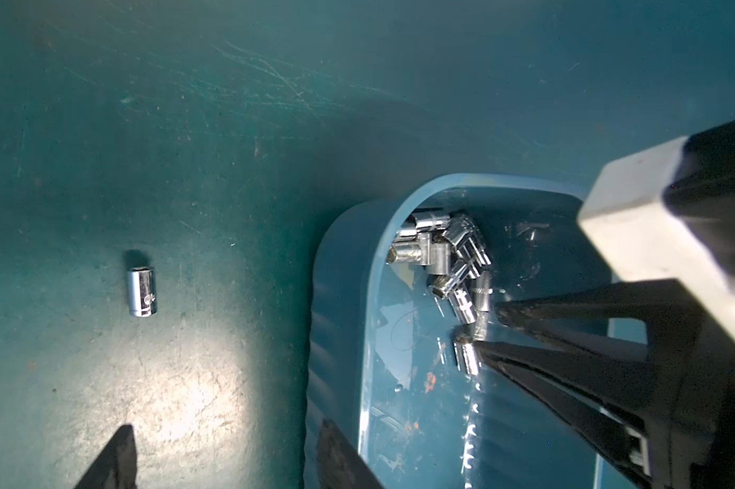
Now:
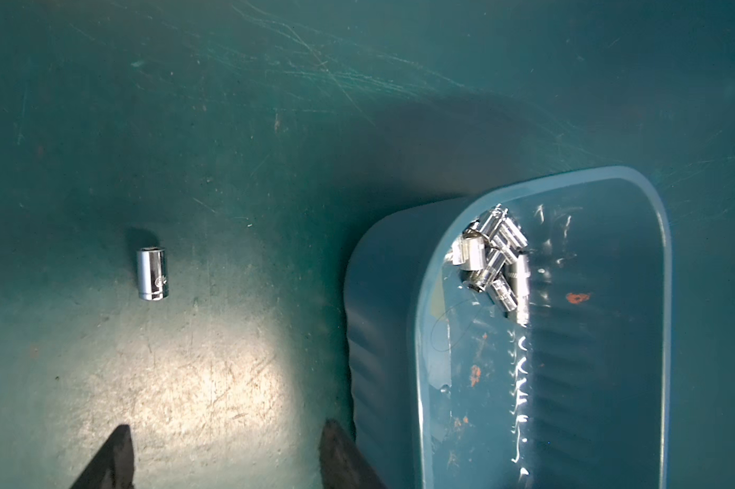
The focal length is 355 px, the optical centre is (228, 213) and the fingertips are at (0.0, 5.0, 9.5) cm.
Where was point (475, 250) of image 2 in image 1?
[441, 256]
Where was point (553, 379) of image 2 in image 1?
[503, 399]
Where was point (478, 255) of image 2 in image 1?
[444, 261]
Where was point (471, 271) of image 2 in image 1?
[437, 275]
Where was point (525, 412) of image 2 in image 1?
[474, 429]
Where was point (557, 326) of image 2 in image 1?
[512, 344]
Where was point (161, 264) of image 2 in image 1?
[149, 283]
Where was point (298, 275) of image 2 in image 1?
[279, 290]
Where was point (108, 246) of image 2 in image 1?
[101, 267]
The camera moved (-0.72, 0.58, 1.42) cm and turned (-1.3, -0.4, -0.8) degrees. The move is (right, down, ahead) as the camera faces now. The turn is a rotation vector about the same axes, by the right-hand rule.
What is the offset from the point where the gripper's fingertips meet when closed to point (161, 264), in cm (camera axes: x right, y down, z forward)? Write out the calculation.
In image 1: (149, 283)
Lens distortion: small
With the camera's turn undone = (149, 283) rotated by (1.3, 0.4, 0.8) degrees = (151, 273)
Parallax in x = 151 - 161 = -10 px
Pixels from centre = 151 - 228 = -77 px
Depth = (focal length * move right - pixels from centre * move ahead) / parallax = (355 * (-0.72) - (-77) * 1.42) / (-10) = (-255.6 - (-109.34)) / (-10) = -146.26 / (-10) = 14.6 cm
Right of the camera = (x - centre x) * depth / focal length = (161 - 228) * 14.6 / 355 = -2.8 cm
Down from the camera = (y - centre y) * depth / focal length = (264 - 213) * 14.6 / 355 = 2.1 cm
From the fingertips = (right, down, depth) - fingertips = (-2.8, 2.1, 14.6) - (0.0, 5.0, 9.5) = (-2.8, -2.9, 5.1) cm
Would closing now pinch that exact spot? no
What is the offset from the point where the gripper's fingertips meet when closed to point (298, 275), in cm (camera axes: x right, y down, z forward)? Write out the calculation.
In image 1: (279, 290)
Lens distortion: small
With the camera's turn undone = (279, 290) rotated by (1.3, 0.4, 0.8) degrees = (280, 282)
Parallax in x = 280 - 298 = -18 px
Pixels from centre = 280 - 228 = 52 px
Depth = (focal length * move right - pixels from centre * move ahead) / parallax = (355 * (-0.72) - 52 * 1.42) / (-18) = (-255.6 - 73.84) / (-18) = -329.44 / (-18) = 18.3 cm
Right of the camera: about 3.6 cm
Down from the camera: about 3.0 cm
From the fingertips = (right, down, depth) - fingertips = (3.6, 3.0, 18.3) - (0.0, 5.0, 9.5) = (3.6, -2.0, 8.8) cm
Would closing now pinch that exact spot? no
